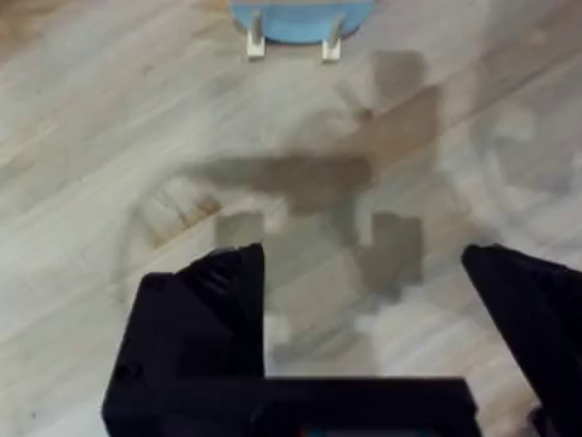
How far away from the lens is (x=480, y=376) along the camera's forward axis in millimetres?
429

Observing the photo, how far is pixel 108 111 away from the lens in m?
0.397

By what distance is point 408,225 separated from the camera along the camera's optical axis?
1.380ft

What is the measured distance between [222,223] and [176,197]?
49mm

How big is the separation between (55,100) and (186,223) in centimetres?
16.4

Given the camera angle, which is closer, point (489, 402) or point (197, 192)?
point (197, 192)

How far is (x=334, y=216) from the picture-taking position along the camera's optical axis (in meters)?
0.415

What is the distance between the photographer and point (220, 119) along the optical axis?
0.405 meters

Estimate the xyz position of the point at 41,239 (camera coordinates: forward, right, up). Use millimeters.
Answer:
(393, -229, -19)

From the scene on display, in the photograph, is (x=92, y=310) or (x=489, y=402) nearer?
(x=92, y=310)

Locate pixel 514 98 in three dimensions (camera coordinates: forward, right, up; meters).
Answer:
(0.428, 0.208, 0.112)

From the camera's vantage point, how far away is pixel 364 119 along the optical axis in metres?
0.416

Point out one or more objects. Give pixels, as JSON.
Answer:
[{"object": "pale blue plate", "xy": [302, 15]}]

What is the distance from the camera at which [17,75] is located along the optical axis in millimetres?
390

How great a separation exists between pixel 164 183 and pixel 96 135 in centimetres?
7.6

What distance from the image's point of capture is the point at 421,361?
423 millimetres

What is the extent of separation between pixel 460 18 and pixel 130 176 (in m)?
0.339
